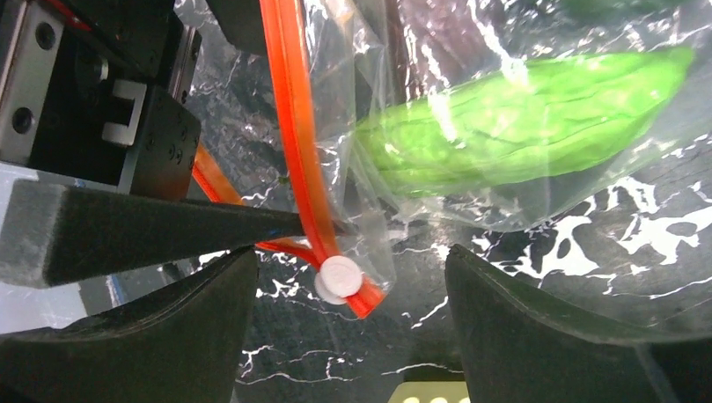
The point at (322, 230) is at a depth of five inches.
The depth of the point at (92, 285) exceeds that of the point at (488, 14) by seven inches.
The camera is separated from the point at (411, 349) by eight inches.
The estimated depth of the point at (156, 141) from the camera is five inches.
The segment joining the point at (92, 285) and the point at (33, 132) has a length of twelve inches.
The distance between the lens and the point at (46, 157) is four inches.
